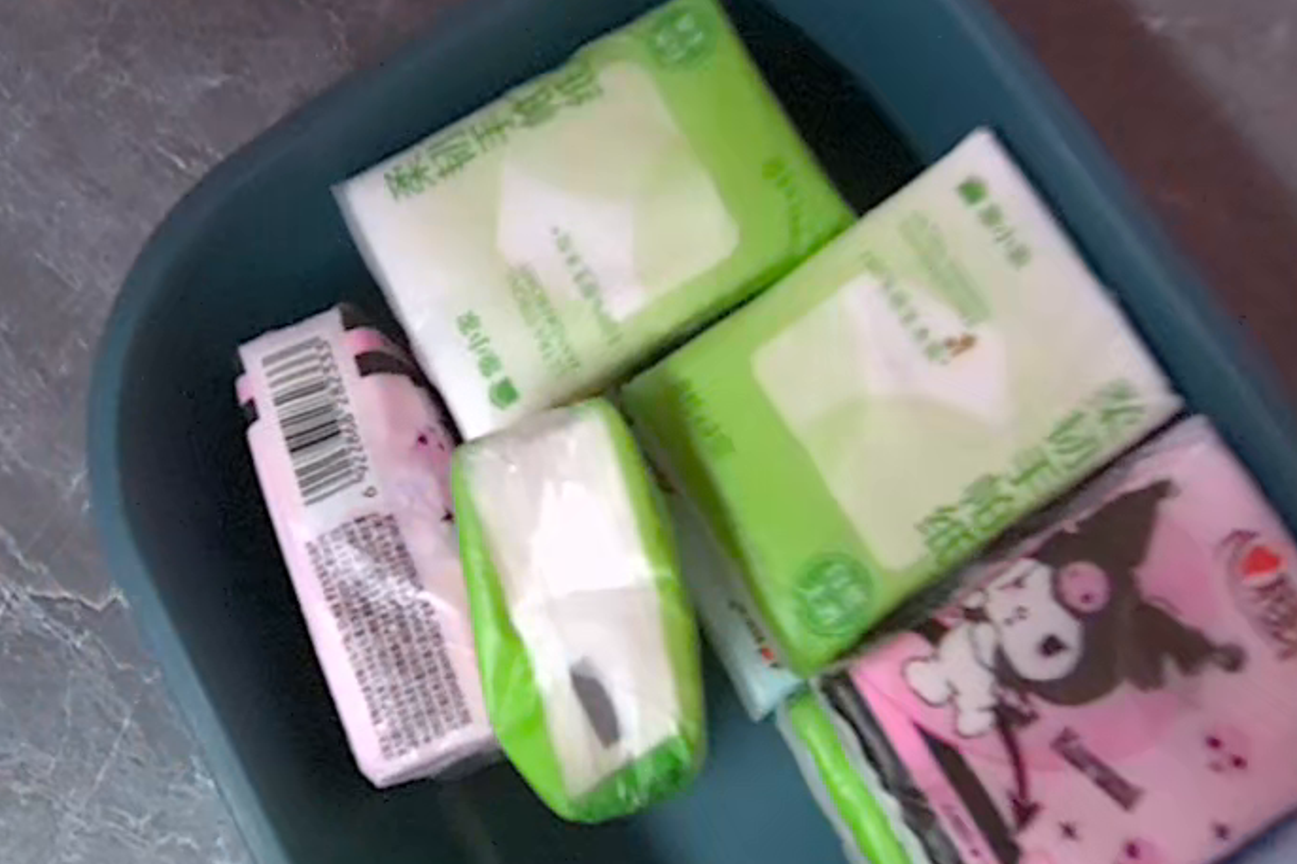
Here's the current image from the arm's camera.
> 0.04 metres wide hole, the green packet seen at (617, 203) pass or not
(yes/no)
No.
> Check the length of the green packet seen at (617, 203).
0.071 metres.
